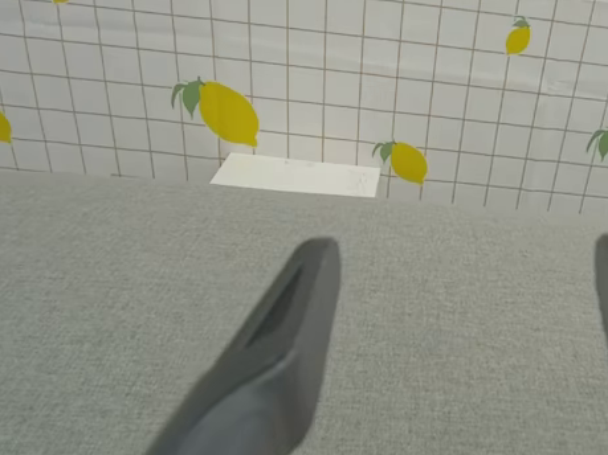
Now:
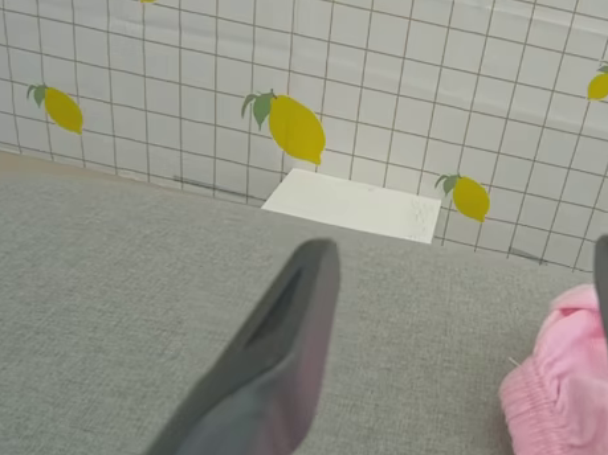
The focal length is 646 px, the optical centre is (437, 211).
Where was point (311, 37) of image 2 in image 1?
[231, 21]
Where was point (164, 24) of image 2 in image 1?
[81, 23]
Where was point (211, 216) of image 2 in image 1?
[146, 190]
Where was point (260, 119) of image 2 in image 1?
[191, 108]
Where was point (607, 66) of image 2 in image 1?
[521, 21]
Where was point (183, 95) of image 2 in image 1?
[111, 93]
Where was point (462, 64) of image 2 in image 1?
[383, 32]
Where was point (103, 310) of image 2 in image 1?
[53, 278]
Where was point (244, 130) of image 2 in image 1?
[176, 120]
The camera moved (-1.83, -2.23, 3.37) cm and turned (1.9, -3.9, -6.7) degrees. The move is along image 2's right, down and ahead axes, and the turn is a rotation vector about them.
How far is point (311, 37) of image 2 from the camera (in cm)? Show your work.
In image 1: (231, 21)
Lens distortion: small
Without the rotation = (231, 21) rotated by (-1.9, 3.9, 6.7) degrees = (302, 28)
Parallax in x = 302 - 311 = -9 px, too small to triangulate
Depth by eye: about 82.0 cm
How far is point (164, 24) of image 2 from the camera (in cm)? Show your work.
In image 1: (81, 23)
Lens distortion: small
Without the rotation = (81, 23) rotated by (-1.9, 3.9, 6.7) degrees = (161, 16)
Parallax in y = 16 - 24 = -8 px, too small to triangulate
Depth by eye: about 83.2 cm
